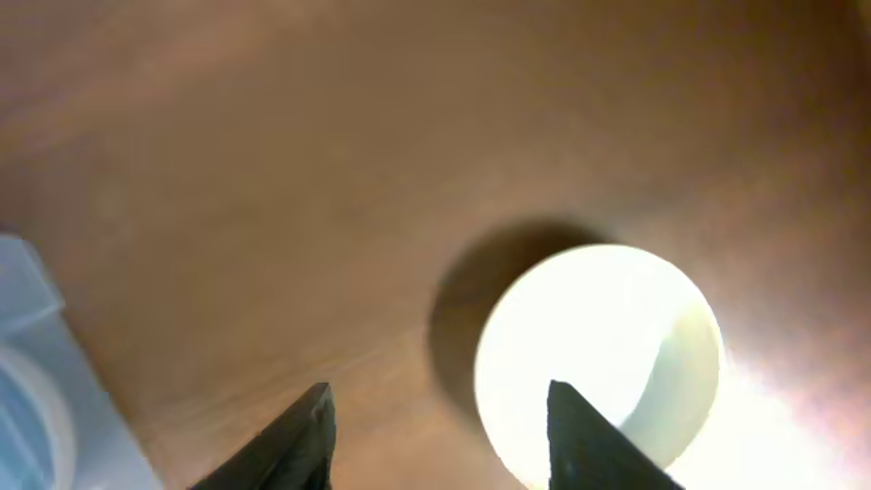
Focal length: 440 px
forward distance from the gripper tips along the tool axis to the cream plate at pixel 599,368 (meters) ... 0.24
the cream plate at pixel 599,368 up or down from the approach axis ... down
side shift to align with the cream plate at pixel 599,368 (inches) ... 6 to the right
